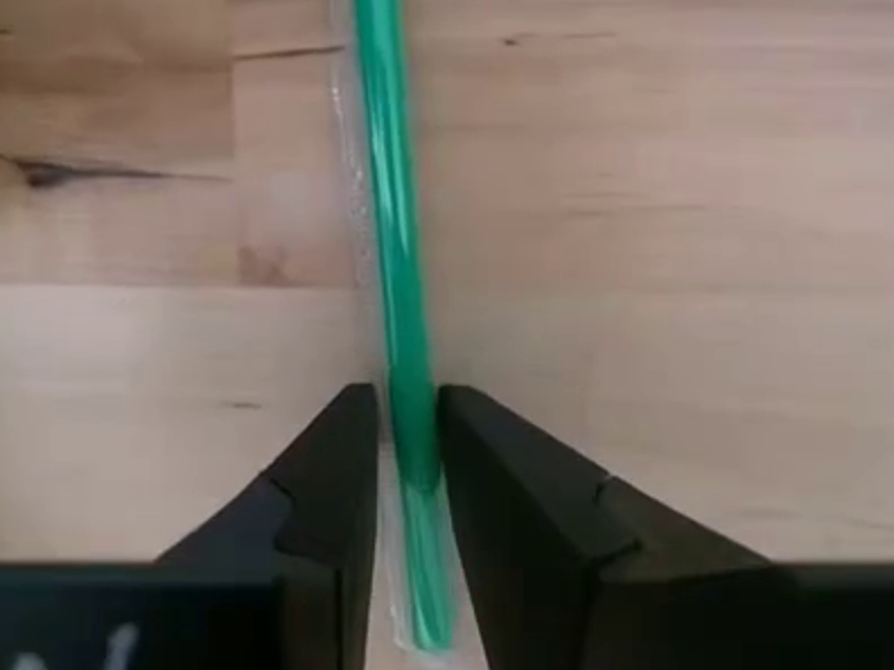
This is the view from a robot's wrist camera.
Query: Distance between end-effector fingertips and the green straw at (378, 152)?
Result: about 4.1 centimeters
